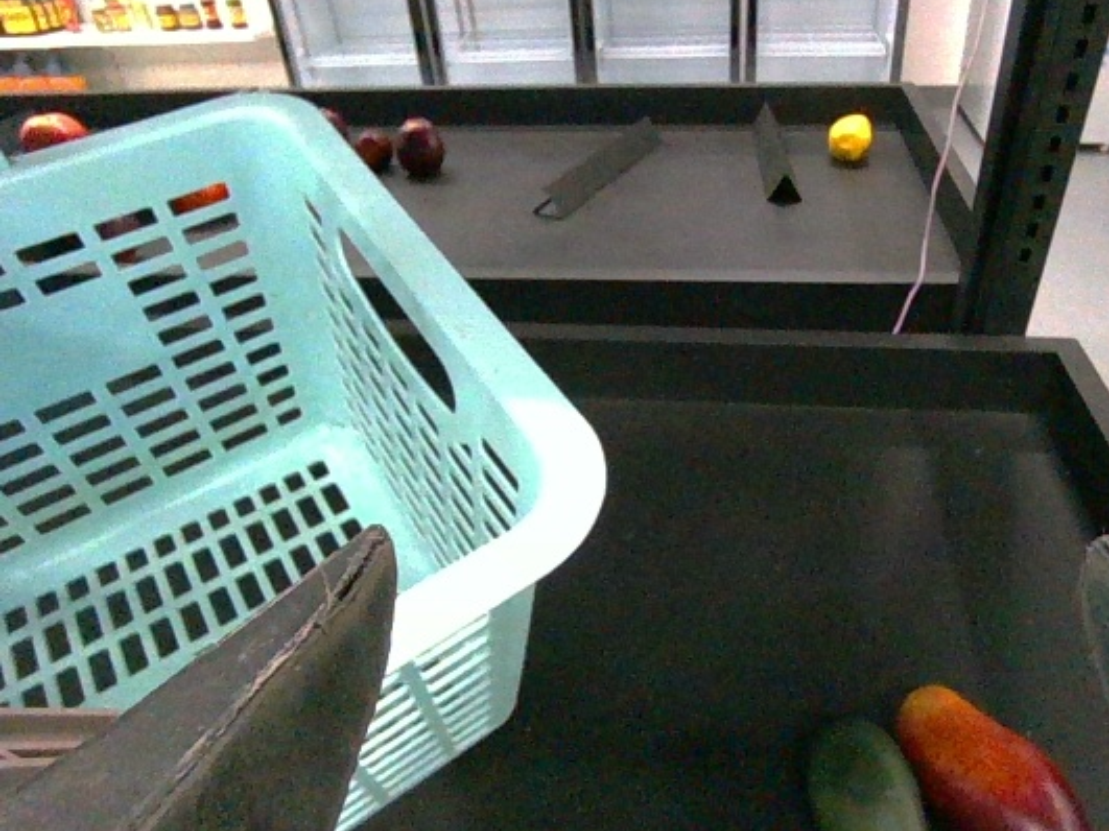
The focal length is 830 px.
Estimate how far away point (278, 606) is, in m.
0.082
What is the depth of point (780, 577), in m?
0.625
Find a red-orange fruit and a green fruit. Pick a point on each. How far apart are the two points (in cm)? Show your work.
Red-orange fruit: pixel (993, 775), depth ~ 43.5 cm
Green fruit: pixel (867, 792), depth ~ 43.4 cm
Gap across the image ~ 6.7 cm
Depth gap = 43.5 - 43.4 = 0.1 cm
Total distance = sqrt(gap across the image**2 + depth gap**2) = sqrt(6.7**2 + 0.1**2) = 6.7 cm
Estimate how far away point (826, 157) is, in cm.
135.1
